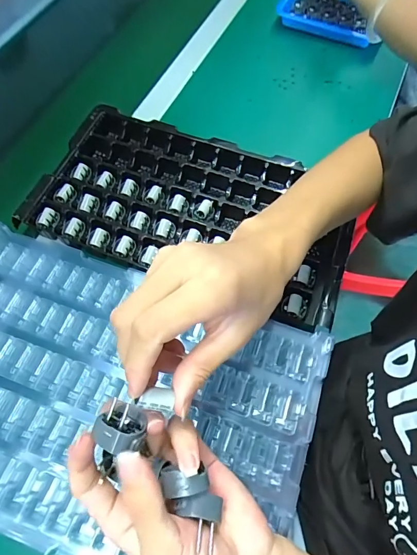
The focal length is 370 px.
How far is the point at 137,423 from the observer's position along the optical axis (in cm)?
21.5

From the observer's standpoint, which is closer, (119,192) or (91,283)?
(91,283)

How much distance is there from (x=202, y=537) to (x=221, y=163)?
1.320 ft

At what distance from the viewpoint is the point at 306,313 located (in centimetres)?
37.3

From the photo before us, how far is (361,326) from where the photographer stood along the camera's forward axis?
3.812ft

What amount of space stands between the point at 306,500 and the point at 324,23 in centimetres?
67.7

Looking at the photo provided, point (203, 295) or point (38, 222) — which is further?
point (38, 222)

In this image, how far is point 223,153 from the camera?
0.469m

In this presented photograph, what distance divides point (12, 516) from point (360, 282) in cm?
96.3

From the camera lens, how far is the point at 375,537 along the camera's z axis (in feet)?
1.161

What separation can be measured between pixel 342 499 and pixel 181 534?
25.5 cm

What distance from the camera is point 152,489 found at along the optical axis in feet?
0.614

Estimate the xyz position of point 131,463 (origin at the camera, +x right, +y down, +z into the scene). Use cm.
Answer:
(-3.9, 9.4, 18.7)

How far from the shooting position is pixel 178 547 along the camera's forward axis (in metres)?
0.189

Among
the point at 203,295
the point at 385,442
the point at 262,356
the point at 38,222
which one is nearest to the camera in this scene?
the point at 203,295

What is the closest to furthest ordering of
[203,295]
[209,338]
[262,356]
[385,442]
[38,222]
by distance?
1. [203,295]
2. [209,338]
3. [385,442]
4. [262,356]
5. [38,222]

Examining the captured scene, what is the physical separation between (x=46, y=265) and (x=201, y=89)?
44.1 cm

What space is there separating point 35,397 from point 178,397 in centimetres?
18.1

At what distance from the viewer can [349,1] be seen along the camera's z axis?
0.567 meters

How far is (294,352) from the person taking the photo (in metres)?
0.339

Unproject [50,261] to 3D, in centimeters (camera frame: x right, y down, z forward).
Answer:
(-16.1, -1.6, 37.6)

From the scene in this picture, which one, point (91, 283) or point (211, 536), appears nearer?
point (211, 536)

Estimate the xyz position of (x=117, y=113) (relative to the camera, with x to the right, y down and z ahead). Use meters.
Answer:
(-0.120, -0.215, 0.484)
